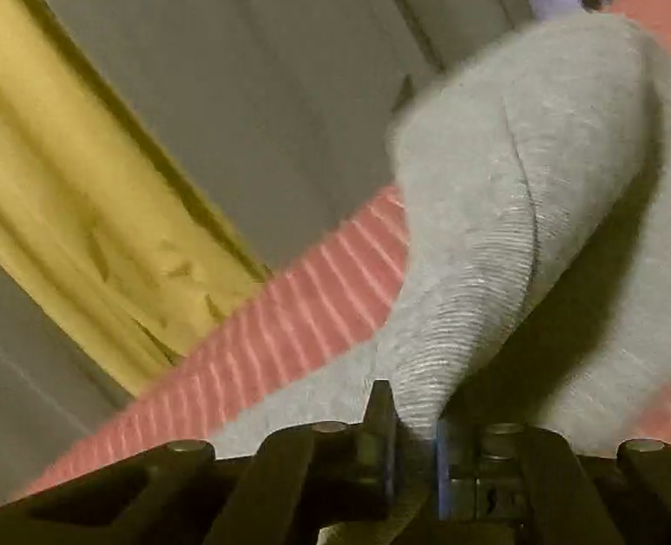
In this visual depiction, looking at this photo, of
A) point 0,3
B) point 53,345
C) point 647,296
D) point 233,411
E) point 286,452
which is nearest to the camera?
point 286,452

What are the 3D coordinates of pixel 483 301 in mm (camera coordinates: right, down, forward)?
(32, 6, 137)

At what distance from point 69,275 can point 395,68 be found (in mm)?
615

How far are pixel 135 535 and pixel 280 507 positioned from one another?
0.058 feet

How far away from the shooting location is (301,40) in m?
0.942

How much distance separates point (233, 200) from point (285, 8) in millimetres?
309

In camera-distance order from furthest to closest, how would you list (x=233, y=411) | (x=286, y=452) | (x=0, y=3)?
(x=0, y=3)
(x=233, y=411)
(x=286, y=452)

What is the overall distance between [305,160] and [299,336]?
741mm

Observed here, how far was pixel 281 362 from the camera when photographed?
0.983 feet

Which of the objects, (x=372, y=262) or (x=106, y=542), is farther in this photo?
(x=372, y=262)

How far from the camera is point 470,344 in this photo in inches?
5.21

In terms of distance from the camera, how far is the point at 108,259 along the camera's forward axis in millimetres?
999

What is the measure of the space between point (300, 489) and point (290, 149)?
952 millimetres

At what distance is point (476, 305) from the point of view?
0.136m

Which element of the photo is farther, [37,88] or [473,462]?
[37,88]

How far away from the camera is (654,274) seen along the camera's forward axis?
0.192m

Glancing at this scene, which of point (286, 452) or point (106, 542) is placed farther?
point (286, 452)

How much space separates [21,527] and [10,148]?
3.153ft

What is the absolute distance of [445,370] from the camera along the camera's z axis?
12.8 centimetres

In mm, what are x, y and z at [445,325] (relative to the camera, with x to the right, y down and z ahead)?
(23, 11, 134)

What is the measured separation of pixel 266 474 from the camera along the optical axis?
0.082 m

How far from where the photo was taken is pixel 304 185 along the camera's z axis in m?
1.033

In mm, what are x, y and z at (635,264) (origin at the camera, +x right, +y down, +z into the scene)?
(99, -2, 198)
